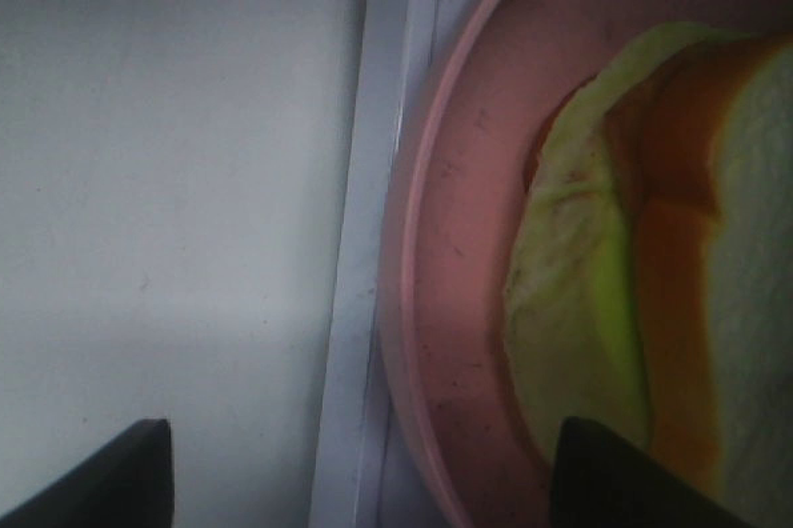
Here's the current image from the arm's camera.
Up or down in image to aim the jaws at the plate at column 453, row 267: Up.
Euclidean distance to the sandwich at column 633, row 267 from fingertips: 9 centimeters.
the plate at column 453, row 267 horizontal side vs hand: Right.
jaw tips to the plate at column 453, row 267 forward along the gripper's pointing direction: 6 centimeters.
